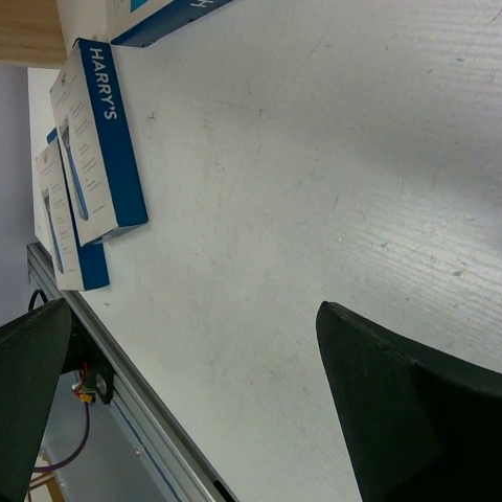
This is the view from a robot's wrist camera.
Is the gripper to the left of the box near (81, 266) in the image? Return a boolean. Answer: False
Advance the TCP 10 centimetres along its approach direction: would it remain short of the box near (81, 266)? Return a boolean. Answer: True
